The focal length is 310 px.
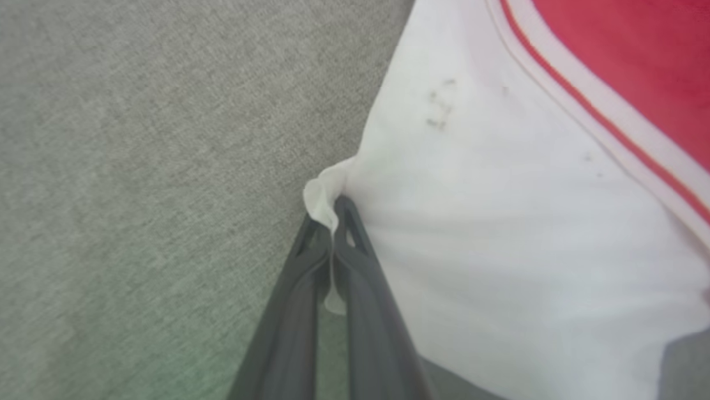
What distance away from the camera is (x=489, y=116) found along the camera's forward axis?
0.097 m

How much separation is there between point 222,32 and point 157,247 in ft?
0.245

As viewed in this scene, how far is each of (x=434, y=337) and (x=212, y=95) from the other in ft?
0.336

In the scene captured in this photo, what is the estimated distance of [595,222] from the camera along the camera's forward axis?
0.092 metres

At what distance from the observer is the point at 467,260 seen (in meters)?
0.091

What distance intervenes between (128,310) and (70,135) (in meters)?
0.062

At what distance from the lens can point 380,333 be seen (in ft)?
0.200

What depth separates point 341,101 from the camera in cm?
10.0

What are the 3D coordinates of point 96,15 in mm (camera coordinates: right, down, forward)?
(-95, -68, 103)

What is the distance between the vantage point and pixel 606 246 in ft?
0.300

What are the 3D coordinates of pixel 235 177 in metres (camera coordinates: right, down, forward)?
(-0.037, -0.007, 0.096)

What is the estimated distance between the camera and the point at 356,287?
0.231ft

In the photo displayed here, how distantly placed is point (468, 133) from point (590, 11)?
0.211 feet

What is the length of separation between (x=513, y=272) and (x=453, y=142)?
42mm

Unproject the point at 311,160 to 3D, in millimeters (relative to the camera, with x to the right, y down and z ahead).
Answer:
(-14, -13, 98)

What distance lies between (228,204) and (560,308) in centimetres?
10.3

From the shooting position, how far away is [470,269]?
0.300 feet

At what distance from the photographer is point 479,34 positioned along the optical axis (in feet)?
0.332
